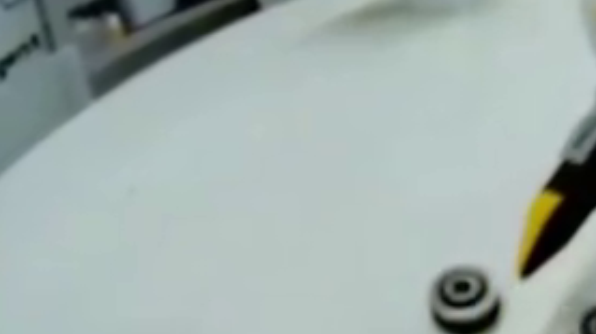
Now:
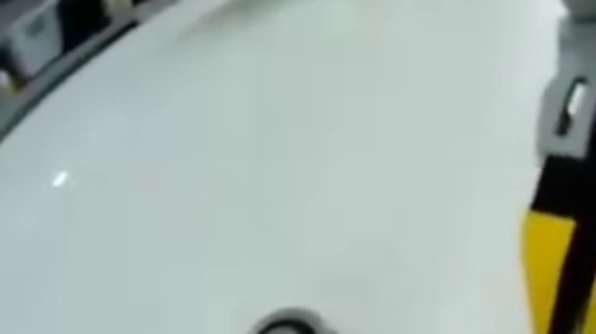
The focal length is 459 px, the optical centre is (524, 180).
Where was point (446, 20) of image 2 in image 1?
[571, 74]
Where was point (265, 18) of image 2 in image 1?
[410, 35]
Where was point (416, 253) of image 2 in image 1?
hidden
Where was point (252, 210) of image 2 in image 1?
[426, 194]
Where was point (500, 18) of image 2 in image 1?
out of view
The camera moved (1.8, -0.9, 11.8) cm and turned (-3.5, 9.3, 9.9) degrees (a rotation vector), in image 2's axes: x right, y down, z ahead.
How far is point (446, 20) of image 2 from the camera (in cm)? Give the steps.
Match in image 1: (571, 74)
Lens distortion: too large to triangulate
Depth: about 41.0 cm
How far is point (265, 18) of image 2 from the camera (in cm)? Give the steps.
Match in image 1: (410, 35)
Lens distortion: too large to triangulate
Depth: about 52.6 cm
